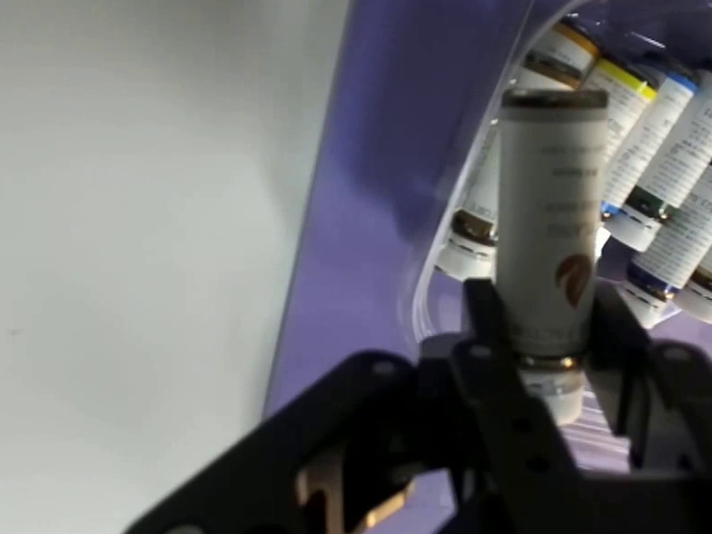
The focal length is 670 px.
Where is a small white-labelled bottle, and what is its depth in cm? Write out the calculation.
Pixel: (658, 272)
Endpoints: (664, 226), (705, 254)
Size in pixels = √((705 − 664)² + (254 − 226)²) = 50 px
Physical size ≈ 2.0 cm
Depth = focal length × physical size ÷ size in pixels = 670 × 2.0 ÷ 50 = 26.8 cm
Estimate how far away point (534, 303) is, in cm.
15.2
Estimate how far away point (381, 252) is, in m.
0.276
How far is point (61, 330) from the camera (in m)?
0.260
